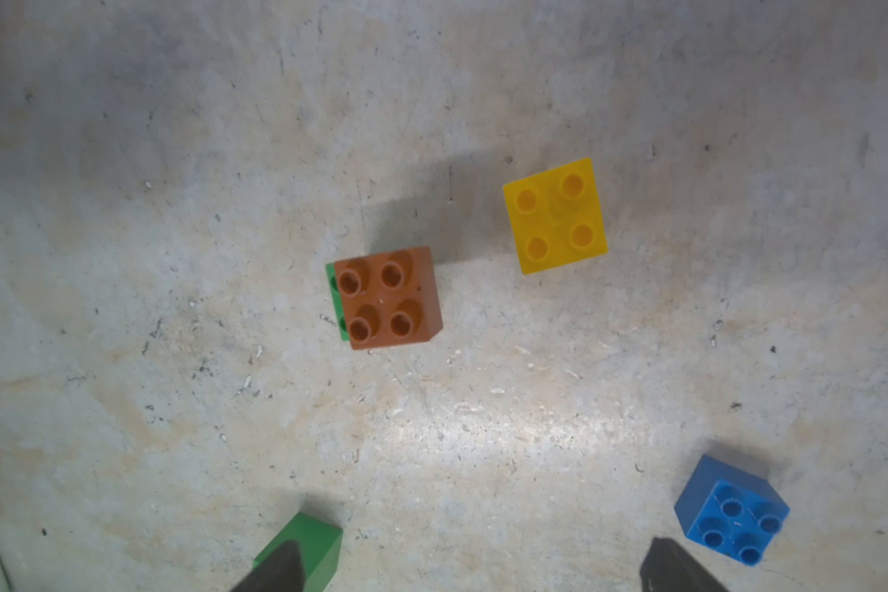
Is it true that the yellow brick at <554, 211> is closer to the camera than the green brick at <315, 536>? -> yes
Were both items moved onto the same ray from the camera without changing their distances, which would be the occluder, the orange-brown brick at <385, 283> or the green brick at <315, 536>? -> the orange-brown brick
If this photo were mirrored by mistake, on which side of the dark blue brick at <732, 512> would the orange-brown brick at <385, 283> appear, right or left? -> right
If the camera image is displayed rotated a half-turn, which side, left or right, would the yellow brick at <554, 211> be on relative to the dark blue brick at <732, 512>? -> right
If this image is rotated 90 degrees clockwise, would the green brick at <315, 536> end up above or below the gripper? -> above
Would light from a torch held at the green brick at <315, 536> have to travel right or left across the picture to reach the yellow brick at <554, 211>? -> right
